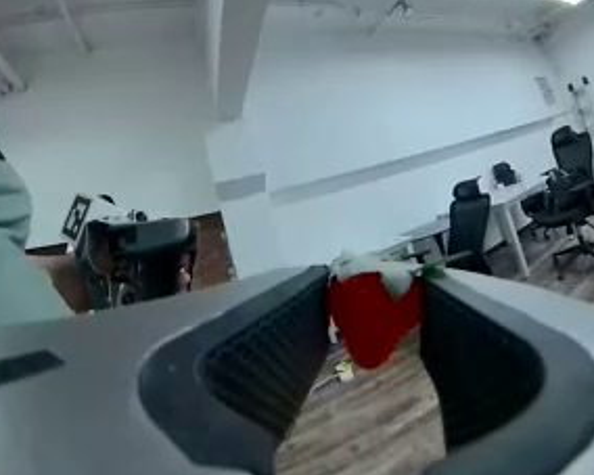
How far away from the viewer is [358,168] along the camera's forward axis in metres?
3.128

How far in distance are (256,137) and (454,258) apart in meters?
1.996

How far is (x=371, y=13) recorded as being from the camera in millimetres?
2684

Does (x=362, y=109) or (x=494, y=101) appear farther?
(x=494, y=101)

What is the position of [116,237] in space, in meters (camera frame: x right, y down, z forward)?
(-0.197, 0.010, 0.351)

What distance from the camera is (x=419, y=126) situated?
3.294 metres

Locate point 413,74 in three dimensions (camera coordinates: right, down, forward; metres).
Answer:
(1.371, -1.924, 3.273)

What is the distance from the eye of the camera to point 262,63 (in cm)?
285.0

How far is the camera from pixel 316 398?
223.8cm

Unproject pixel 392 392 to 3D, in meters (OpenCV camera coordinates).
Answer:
(0.535, 0.987, 1.966)

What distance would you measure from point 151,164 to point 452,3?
4.067 m

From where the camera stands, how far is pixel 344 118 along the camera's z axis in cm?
307.2

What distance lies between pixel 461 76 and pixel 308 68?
7.218 feet

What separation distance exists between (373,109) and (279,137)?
3.622ft

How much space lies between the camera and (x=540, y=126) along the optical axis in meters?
3.866

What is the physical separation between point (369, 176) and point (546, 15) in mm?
4305

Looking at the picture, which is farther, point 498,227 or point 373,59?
point 498,227

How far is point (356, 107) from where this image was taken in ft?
10.197

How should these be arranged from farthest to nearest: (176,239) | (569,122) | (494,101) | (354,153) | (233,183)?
1. (569,122)
2. (494,101)
3. (354,153)
4. (233,183)
5. (176,239)

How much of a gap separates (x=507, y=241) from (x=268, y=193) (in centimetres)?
307.7

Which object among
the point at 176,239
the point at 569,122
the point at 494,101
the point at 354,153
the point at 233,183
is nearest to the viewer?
the point at 176,239

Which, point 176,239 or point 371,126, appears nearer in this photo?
point 176,239

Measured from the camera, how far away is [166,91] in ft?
8.734
